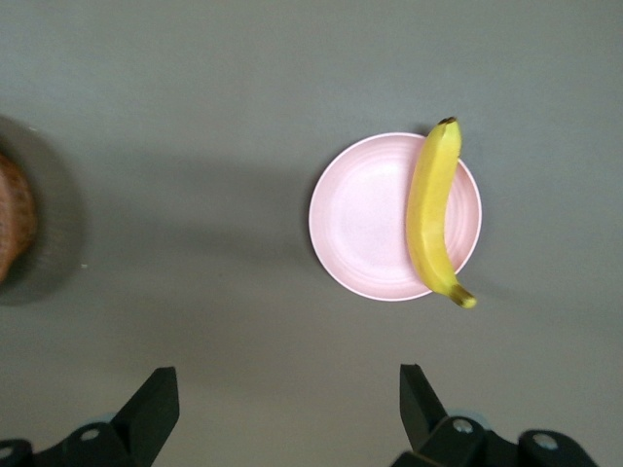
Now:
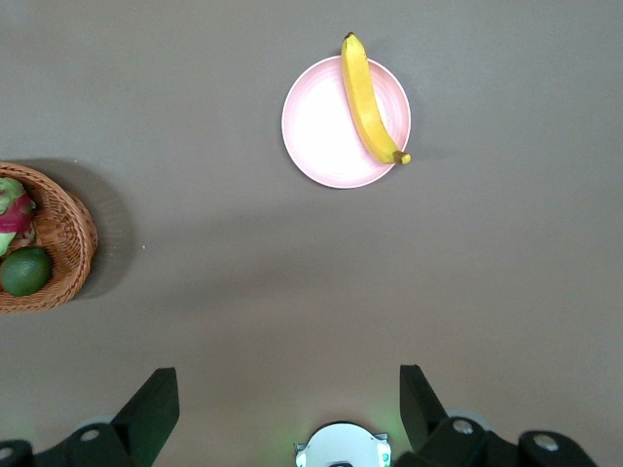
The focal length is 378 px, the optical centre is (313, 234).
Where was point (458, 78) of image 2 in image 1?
[548, 214]
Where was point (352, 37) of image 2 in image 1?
[454, 125]
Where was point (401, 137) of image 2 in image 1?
[456, 258]
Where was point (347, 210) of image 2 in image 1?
[353, 316]
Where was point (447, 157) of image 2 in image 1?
[497, 300]
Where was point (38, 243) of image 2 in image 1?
out of view
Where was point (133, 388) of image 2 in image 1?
[8, 425]
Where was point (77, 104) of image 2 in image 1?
[62, 59]
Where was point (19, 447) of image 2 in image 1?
on the gripper
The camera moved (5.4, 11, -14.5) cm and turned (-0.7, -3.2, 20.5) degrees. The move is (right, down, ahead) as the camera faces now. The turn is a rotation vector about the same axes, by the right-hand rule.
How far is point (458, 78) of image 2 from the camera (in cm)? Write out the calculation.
Same point in image 1: (548, 214)
Lens distortion: small
Without the rotation = (548, 214) rotated by (0.7, 3.2, -20.5) degrees = (555, 121)
Parallax in x = 555 - 458 = 97 px
Pixels from centre = 555 - 313 = 242 px
Depth = (focal length * move right - pixels from centre * move ahead) / parallax = (378 * 5.4 - 242 * (-14.5)) / 97 = (2041.2 - (-3509)) / 97 = 5550.2 / 97 = 57.2 cm
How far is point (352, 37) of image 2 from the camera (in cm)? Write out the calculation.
Same point in image 1: (454, 125)
Lens distortion: small
Without the rotation = (454, 125) rotated by (0.7, 3.2, -20.5) degrees = (429, 71)
Parallax in x = 429 - 352 = 77 px
Pixels from centre = 429 - 313 = 116 px
Depth = (focal length * move right - pixels from centre * move ahead) / parallax = (378 * 5.4 - 116 * (-14.5)) / 77 = (2041.2 - (-1682)) / 77 = 3723.2 / 77 = 48.4 cm
